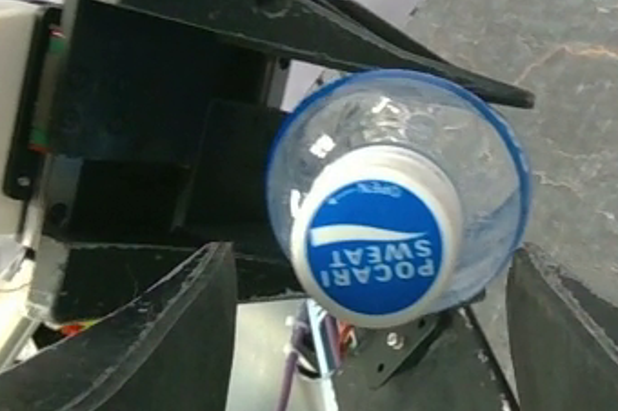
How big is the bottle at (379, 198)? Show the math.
Physical size ≈ 6.1 cm
Endpoints: (274, 233), (521, 151)
Apparent size = √((521 − 274)² + (233 − 151)²) = 260 px
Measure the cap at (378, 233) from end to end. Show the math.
Physical size ≈ 3.3 cm
Endpoints: (340, 318), (416, 153)
Apparent size = √((416 − 340)² + (318 − 153)²) = 182 px
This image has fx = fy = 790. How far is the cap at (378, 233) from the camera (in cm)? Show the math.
Depth = focal length × physical size / apparent size = 790 × 3.3 / 182 = 14.3 cm
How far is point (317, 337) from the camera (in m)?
0.581
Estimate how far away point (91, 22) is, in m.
0.191
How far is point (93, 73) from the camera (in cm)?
19.6
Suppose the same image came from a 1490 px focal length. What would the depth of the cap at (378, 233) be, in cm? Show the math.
Depth = focal length × physical size / apparent size = 1490 × 3.3 / 182 = 27.0 cm
